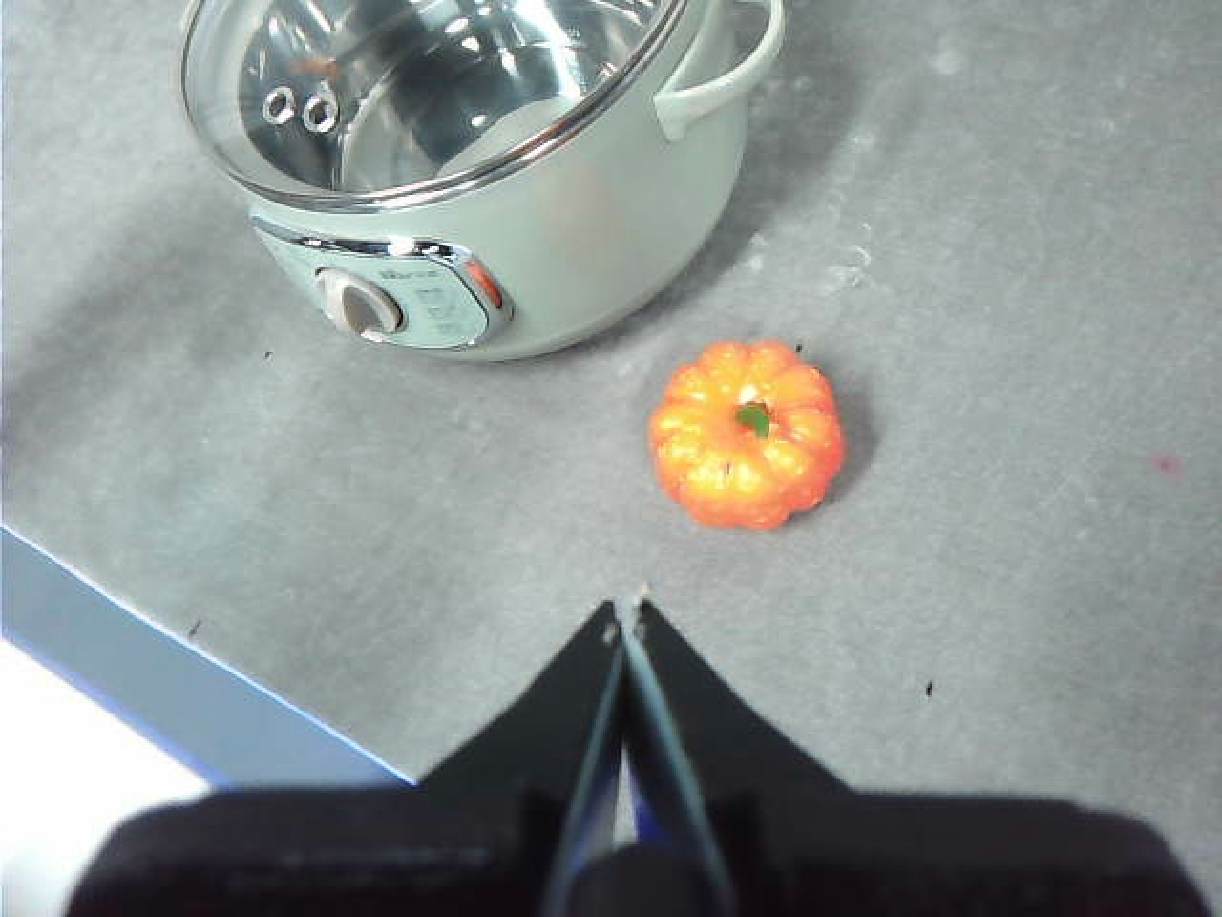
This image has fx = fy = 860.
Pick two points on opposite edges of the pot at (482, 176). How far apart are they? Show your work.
Physical size ≈ 21.9 cm
Opposite edges: (237, 179), (734, 179)
Apparent size = 734 - 237 = 497 px
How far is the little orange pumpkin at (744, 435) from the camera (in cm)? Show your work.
Physical size ≈ 7.9 cm
Opposite edges: (650, 435), (842, 435)
Apparent size = 842 - 650 = 192 px
Distance = focal length × physical size / apparent size = 860 × 7.9 / 192 = 35.4 cm
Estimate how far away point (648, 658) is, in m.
0.107
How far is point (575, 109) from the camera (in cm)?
32.1
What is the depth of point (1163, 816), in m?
0.304
